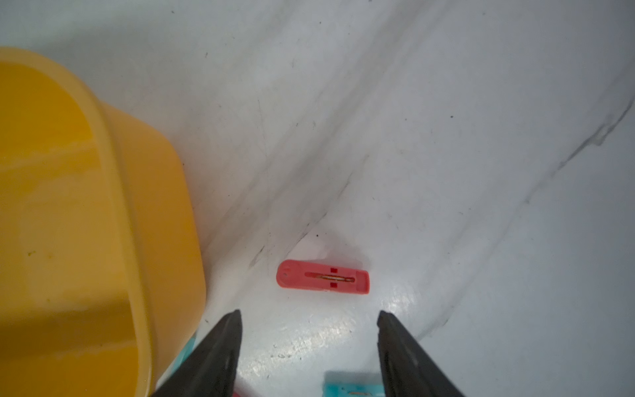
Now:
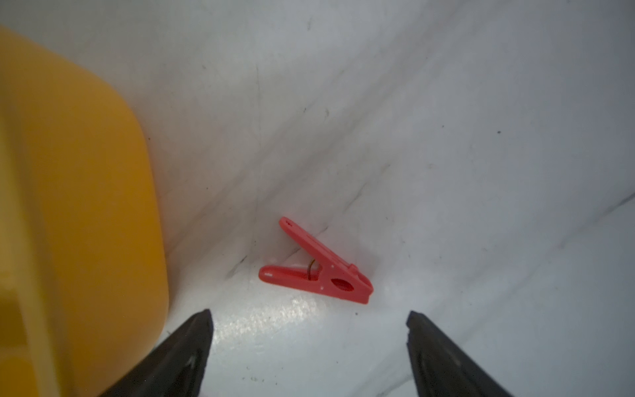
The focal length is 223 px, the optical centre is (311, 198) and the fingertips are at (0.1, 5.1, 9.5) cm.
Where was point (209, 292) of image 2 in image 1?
[237, 281]
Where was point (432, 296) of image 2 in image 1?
[423, 260]
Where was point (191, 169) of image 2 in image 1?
[216, 182]
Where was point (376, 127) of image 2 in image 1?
[353, 128]
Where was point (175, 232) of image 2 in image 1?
[207, 234]
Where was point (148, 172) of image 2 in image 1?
[185, 188]
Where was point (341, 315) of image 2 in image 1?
[347, 299]
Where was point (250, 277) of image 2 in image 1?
[269, 264]
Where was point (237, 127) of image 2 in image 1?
[248, 145]
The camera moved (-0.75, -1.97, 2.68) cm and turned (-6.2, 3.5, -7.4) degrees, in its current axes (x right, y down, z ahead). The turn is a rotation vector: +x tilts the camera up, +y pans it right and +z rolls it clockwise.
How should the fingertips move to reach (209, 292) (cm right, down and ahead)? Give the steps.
Same point in image 1: (237, 281)
Lens distortion: small
With the camera's turn undone = (237, 281) rotated by (6.2, -3.5, 7.4) degrees = (216, 245)
Disparity in y = 245 - 292 = -47 px
Pixels from centre = 245 - 198 = 47 px
Depth = (focal length * move down - pixels from centre * move ahead) / disparity = (223 * (-1.97) - 47 * 2.68) / (-47) = (-439.31 - 125.96) / (-47) = -565.27 / (-47) = 12.0 cm
Right of the camera ≈ -5.5 cm
Down from the camera ≈ 4.7 cm
Offset = (right, down, depth) - fingertips = (-5.5, 4.7, 12.0) - (0.1, 5.1, 9.5) = (-5.6, -0.4, 2.5) cm
Between the fingers? no
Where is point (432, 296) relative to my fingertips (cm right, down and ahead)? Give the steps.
Same point in image 1: (423, 260)
Lens distortion: small
With the camera's turn undone = (423, 260) rotated by (6.2, -3.5, 7.4) degrees = (397, 246)
Disparity in y = 246 - 296 = -50 px
Pixels from centre = 246 - 198 = 48 px
Depth = (focal length * move down - pixels from centre * move ahead) / disparity = (223 * (-1.97) - 48 * 2.68) / (-50) = (-439.31 - 128.64) / (-50) = -567.95 / (-50) = 11.4 cm
Right of the camera ≈ 6.2 cm
Down from the camera ≈ 4.7 cm
Offset = (right, down, depth) - fingertips = (6.2, 4.7, 11.4) - (0.1, 5.1, 9.5) = (6.1, -0.4, 1.9) cm
Between the fingers? no
